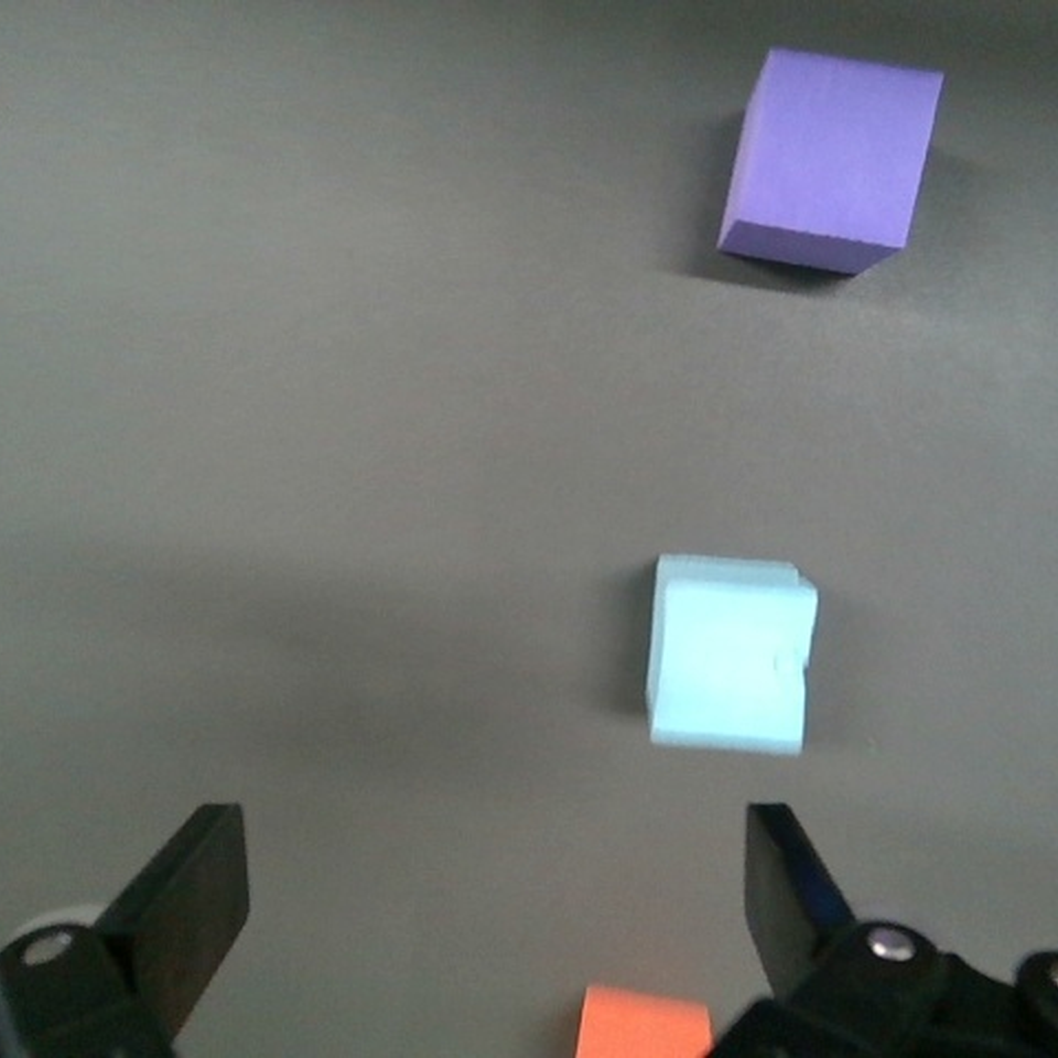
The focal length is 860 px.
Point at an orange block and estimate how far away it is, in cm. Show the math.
Pixel: (642, 1026)
Endpoints: (580, 1021), (710, 1021)
Size in pixels = 710 - 580 = 130 px
Actual size ≈ 6.2 cm
Distance from the camera = focal length · actual size / size in pixels = 860 · 6.2 / 130 = 41.0 cm
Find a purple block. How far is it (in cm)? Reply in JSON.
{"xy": [832, 159], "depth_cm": 29.8}
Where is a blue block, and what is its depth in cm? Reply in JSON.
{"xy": [730, 653], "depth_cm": 32.2}
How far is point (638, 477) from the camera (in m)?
0.377
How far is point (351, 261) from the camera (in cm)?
37.7
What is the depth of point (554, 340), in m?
0.373
